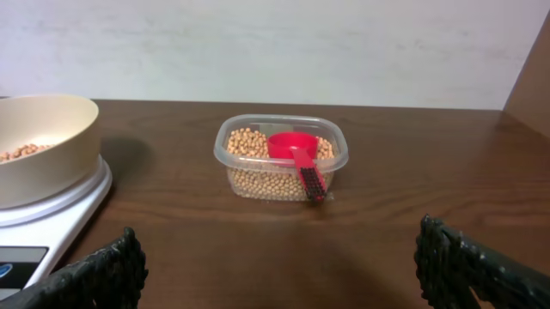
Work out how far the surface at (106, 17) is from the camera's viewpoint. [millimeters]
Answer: approx. 516 millimeters
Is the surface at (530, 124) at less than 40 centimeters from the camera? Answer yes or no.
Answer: no
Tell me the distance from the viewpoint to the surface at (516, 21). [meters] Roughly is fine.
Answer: approx. 0.54 meters
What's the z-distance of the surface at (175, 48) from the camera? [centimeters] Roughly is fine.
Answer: approx. 55 centimeters
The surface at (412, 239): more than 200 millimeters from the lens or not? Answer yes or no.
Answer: yes
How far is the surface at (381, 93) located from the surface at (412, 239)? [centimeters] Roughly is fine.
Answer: approx. 38 centimeters
